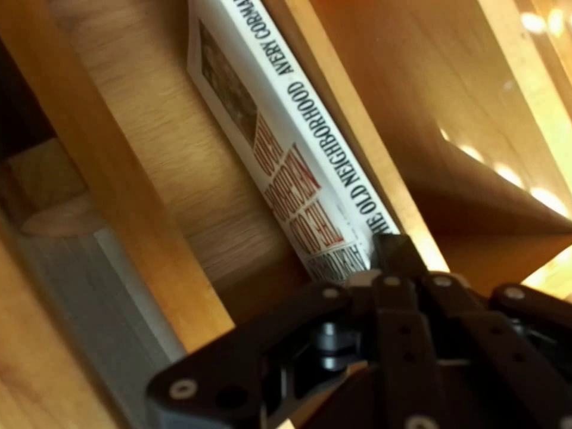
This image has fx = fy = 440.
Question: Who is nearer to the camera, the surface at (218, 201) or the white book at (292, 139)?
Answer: white book at (292, 139)

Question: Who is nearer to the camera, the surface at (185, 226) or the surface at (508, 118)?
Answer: surface at (508, 118)

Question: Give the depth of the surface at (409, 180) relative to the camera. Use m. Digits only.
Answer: 0.32

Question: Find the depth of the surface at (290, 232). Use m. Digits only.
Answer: 0.28

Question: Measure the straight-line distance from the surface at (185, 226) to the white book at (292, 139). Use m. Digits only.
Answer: 0.13

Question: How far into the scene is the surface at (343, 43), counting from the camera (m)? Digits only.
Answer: 0.30

